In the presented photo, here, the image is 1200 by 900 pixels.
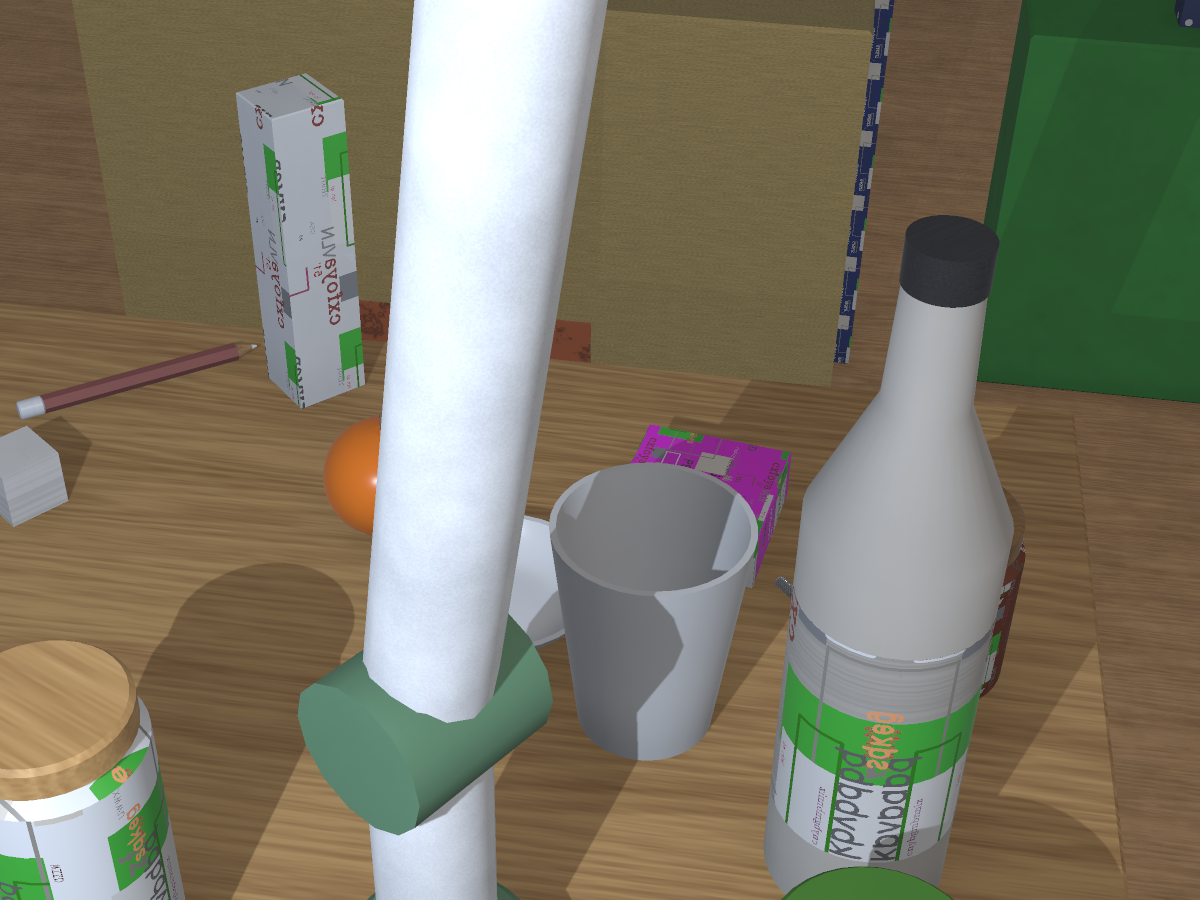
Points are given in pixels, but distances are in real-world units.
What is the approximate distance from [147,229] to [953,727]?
5.434 ft

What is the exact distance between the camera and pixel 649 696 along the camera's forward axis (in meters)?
0.750

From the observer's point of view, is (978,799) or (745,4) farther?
(745,4)

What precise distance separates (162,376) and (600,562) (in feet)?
1.130

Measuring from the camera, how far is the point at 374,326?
214.9 cm

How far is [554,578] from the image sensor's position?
87.1cm

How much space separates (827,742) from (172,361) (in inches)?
20.11

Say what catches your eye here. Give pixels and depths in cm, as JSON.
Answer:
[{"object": "cup", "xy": [650, 637], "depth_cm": 72.3}, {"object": "block", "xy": [28, 476], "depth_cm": 89.6}]

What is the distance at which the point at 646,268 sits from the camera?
2043mm

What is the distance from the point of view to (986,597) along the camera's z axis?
618 millimetres

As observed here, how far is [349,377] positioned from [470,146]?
1.987ft

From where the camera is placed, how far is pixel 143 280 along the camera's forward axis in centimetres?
216.2

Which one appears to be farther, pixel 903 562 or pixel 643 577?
pixel 643 577

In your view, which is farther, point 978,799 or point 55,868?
point 978,799

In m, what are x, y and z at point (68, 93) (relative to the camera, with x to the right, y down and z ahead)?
(-0.950, -0.638, 3.116)

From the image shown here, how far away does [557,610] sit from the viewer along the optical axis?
85.4cm

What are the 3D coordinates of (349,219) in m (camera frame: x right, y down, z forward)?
(-0.136, -0.125, 0.944)

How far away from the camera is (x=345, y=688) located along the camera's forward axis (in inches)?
21.71
